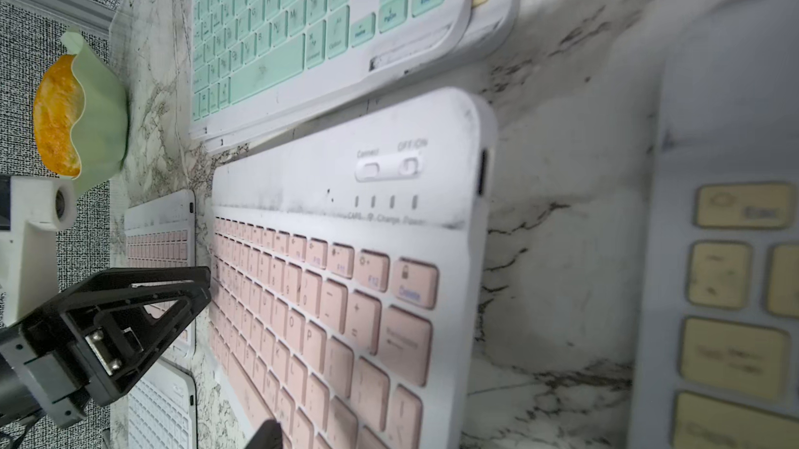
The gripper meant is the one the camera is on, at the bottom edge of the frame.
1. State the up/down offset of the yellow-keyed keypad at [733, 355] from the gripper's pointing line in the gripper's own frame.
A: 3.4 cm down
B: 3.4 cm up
B: 3.4 cm up
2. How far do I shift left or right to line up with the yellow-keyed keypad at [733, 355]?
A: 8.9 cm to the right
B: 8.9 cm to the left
A: 8.9 cm to the right
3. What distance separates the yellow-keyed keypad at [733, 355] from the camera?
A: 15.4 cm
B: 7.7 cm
B: 7.7 cm
